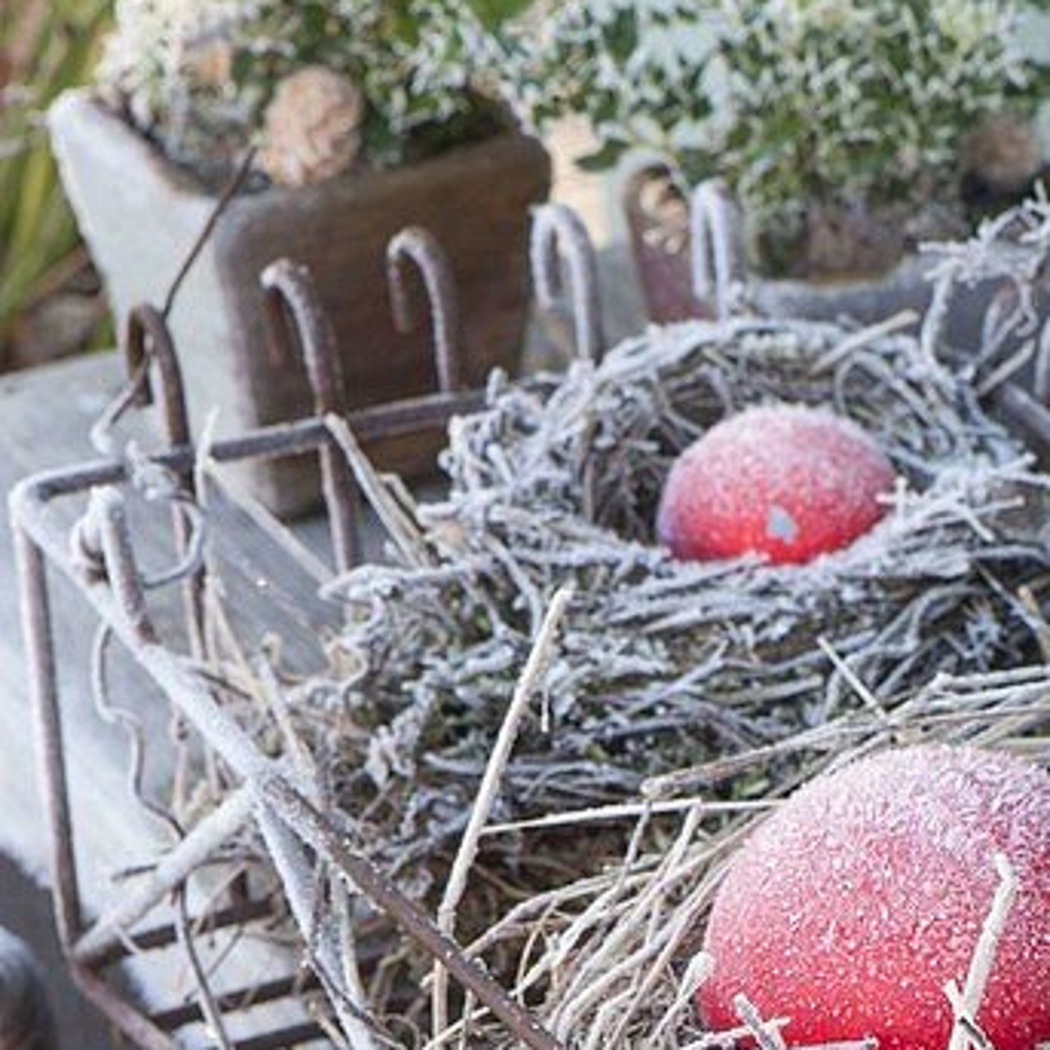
[request] Which sits closer to the camera, the small red ball near x=922, y=910 or the stone planter near x=326, y=246, in this frame?
(A) the stone planter
(B) the small red ball
[reply] B
[request] Tell me how wide the stone planter near x=326, y=246 is.
(A) 0.1 m
(B) 0.2 m
(C) 0.4 m
[reply] A
[request] Find the real distance, not the image one, between the stone planter near x=326, y=246 and the small red ball near x=922, y=910.
(A) 0.4 m
(B) 1.5 m
(C) 0.2 m
(D) 0.8 m
[reply] A
